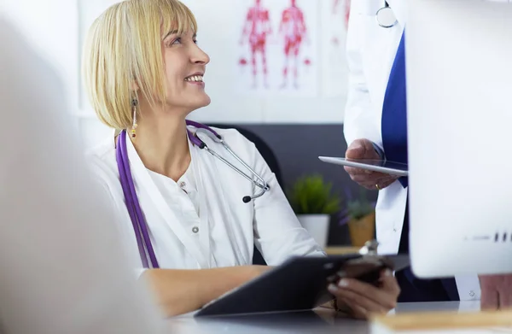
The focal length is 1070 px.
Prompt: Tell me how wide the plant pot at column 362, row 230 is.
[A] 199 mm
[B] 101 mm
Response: [B] 101 mm

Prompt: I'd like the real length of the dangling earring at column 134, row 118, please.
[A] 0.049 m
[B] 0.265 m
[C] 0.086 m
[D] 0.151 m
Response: [C] 0.086 m

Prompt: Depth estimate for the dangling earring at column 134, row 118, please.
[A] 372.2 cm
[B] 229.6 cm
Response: [B] 229.6 cm

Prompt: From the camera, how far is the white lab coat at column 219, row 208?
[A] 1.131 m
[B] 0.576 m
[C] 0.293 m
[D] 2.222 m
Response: [D] 2.222 m

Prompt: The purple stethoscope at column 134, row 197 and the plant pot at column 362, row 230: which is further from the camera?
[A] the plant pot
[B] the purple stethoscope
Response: [A] the plant pot

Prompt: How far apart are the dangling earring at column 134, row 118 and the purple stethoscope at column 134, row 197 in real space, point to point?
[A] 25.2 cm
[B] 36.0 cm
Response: [A] 25.2 cm

